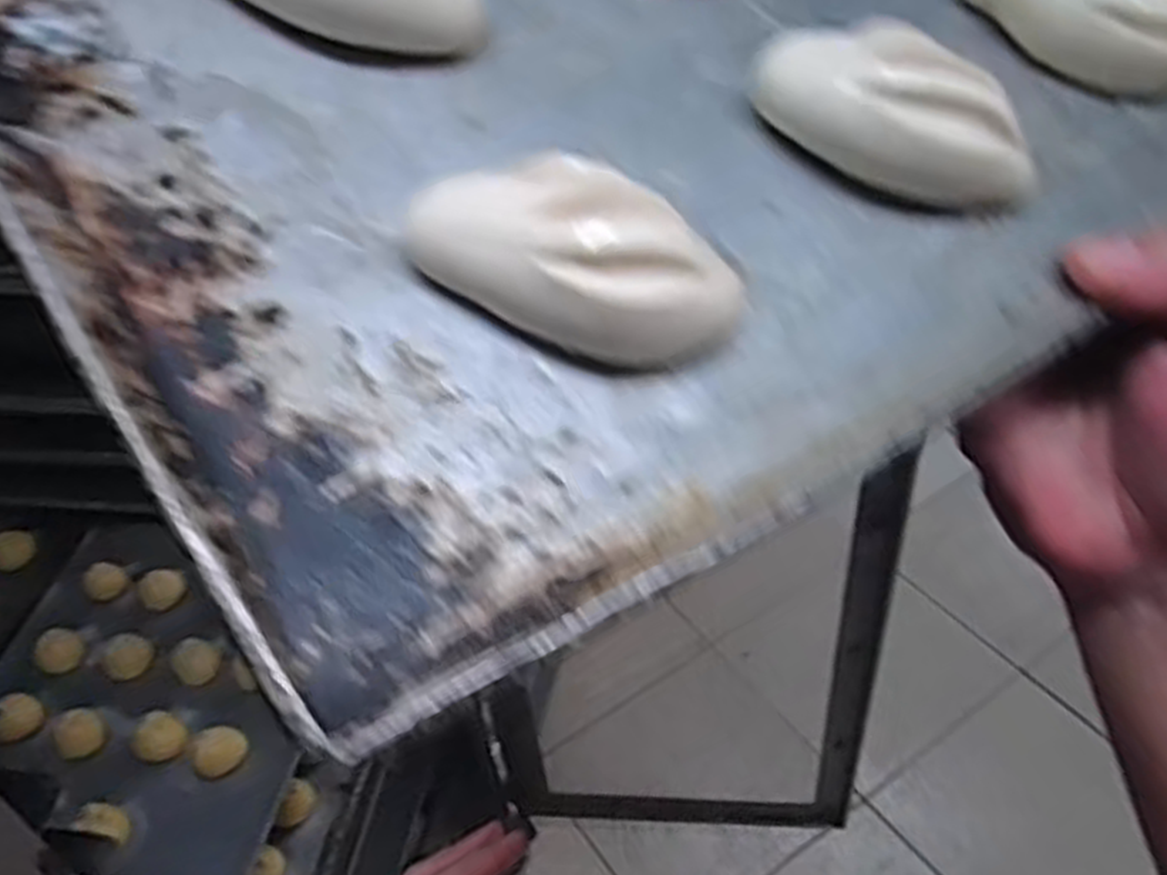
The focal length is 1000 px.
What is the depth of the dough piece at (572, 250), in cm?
22.6
